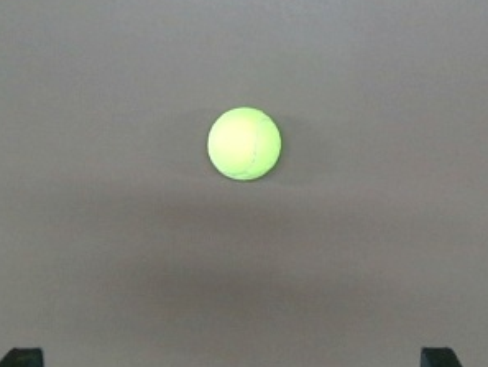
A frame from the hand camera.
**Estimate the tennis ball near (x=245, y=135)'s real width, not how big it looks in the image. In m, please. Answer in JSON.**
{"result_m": 0.065}

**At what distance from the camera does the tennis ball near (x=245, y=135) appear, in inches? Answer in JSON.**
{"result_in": 22.1}

